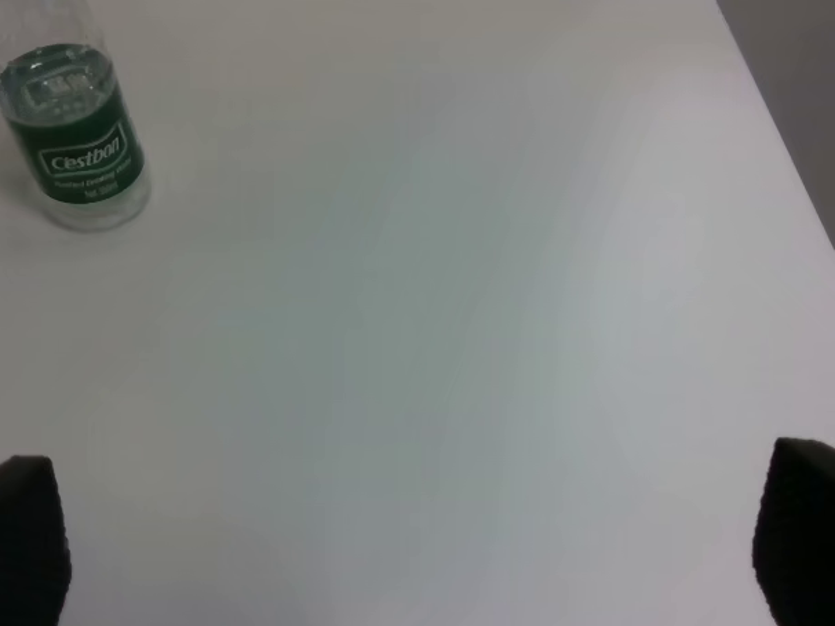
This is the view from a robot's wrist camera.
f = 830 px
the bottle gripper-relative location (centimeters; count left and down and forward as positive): (14, -4, 25)
